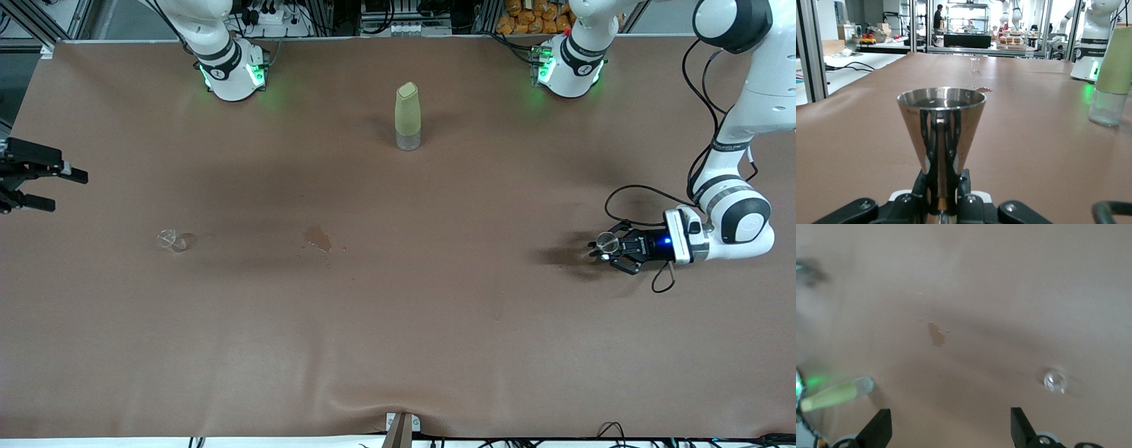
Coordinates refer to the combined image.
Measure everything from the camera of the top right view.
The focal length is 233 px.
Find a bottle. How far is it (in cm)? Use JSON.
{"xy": [1116, 76], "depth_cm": 54.2}
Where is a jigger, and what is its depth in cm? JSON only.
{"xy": [940, 133], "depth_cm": 10.4}
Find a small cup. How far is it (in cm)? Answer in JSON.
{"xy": [974, 65], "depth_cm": 128.6}
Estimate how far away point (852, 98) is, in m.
0.696
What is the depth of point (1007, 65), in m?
1.412
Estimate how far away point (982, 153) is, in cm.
43.0
